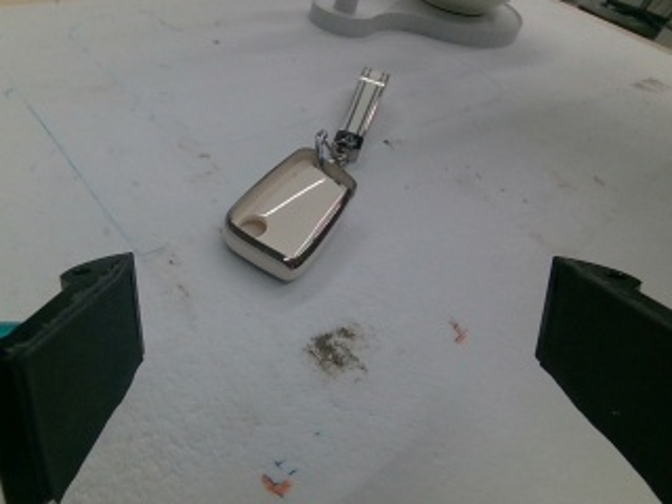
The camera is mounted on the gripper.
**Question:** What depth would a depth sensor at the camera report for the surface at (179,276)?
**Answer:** 18.1 centimetres

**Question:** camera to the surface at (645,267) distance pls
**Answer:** 26.3 centimetres

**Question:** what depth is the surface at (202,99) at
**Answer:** 27.4 centimetres

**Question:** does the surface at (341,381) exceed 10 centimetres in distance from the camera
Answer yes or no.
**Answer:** yes

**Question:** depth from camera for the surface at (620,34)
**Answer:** 59.1 centimetres

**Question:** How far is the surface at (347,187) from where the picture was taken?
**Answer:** 21.9 centimetres

